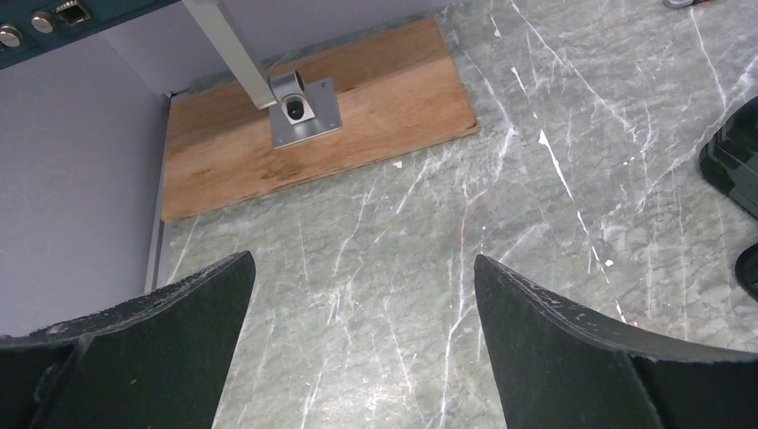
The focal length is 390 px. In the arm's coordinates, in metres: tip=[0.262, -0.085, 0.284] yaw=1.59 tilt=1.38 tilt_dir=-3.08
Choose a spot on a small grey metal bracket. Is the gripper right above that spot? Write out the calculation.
Small grey metal bracket: pixel (288, 133)
Going straight down, the gripper lands at: (423, 361)
Offset right in the picture ≈ -0.173 m
Offset up in the picture ≈ 0.298 m
Picture right, in the arm's axes = (cos(yaw), sin(yaw)) = (cos(1.59), sin(1.59)) = (-0.019, 1.000)
Picture up, in the arm's axes = (-sin(yaw), cos(yaw)) = (-1.000, -0.019)
Move = offset right * picture right + offset up * picture up = -0.173 * (-0.019, 1.000) + 0.298 * (-1.000, -0.019) = (-0.295, -0.179) m
New position = tip + move = (0.262, -0.085) + (-0.295, -0.179) = (-0.033, -0.264) m
Length of the move = sqrt((-0.295)^2 + (-0.179)^2) = 0.345 m
Lined up (within 0.02 m)? 0.345 >= 0.02, so no
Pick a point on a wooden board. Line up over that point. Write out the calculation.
Wooden board: pixel (406, 111)
Going straight down, the gripper lands at: (423, 361)
Offset right in the picture ≈ -0.008 m
Offset up in the picture ≈ 0.312 m
Picture right, in the arm's axes = (cos(yaw), sin(yaw)) = (cos(1.59), sin(1.59)) = (-0.019, 1.000)
Picture up, in the arm's axes = (-sin(yaw), cos(yaw)) = (-1.000, -0.019)
Move = offset right * picture right + offset up * picture up = -0.008 * (-0.019, 1.000) + 0.312 * (-1.000, -0.019) = (-0.312, -0.014) m
New position = tip + move = (0.262, -0.085) + (-0.312, -0.014) = (-0.050, -0.099) m
Length of the move = sqrt((-0.312)^2 + (-0.014)^2) = 0.312 m
Lined up before moving (within 0.02 m)? 0.312 >= 0.02, so no
